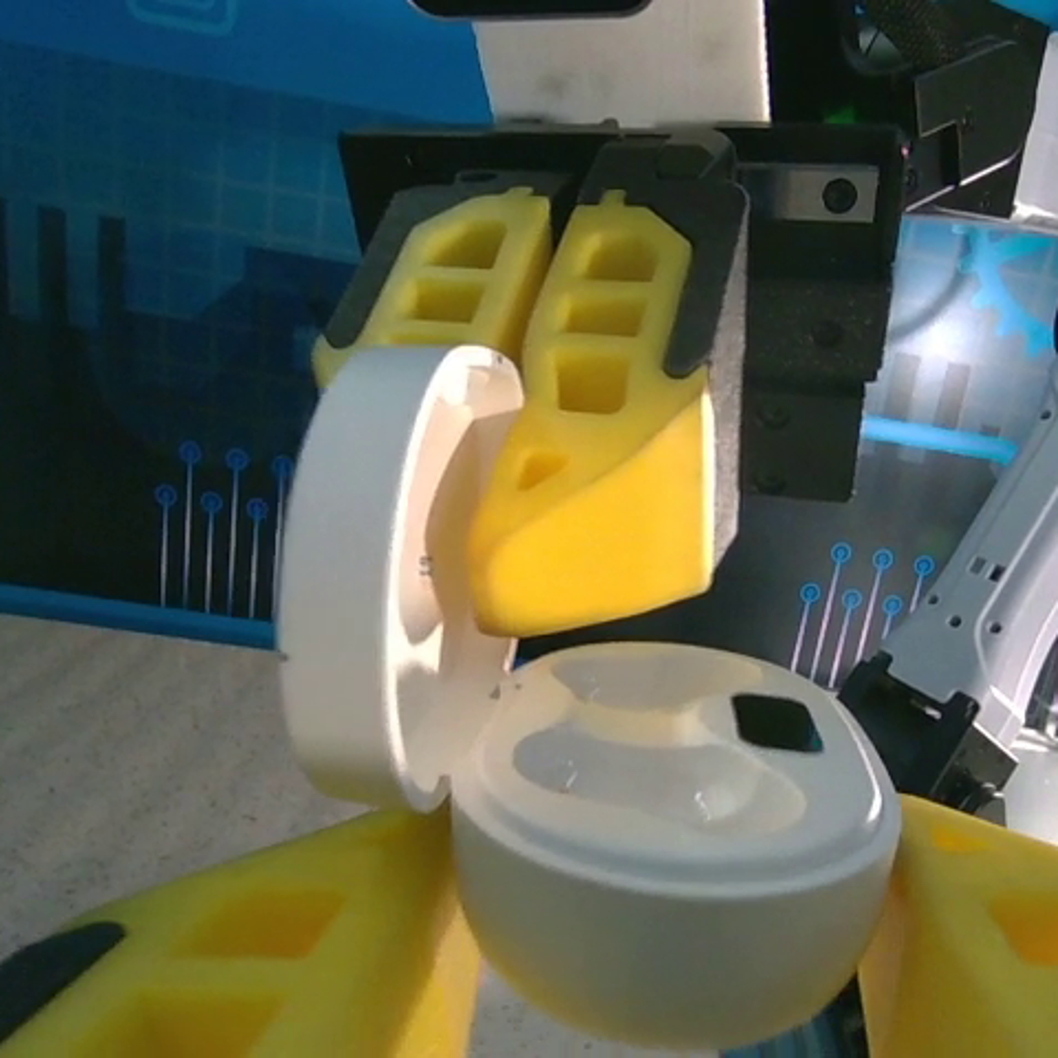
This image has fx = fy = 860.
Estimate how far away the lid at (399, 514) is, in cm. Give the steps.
Actual size ≈ 4.2 cm
Opposite edges: (389, 804), (405, 348)
Apparent size = √((405 - 389)² + (804 - 348)²) = 456 px
Depth = focal length · actual size / apparent size = 860 · 4.2 / 456 = 7.9 cm
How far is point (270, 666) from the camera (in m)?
0.63
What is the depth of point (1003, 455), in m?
0.71
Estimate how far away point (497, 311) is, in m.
0.11
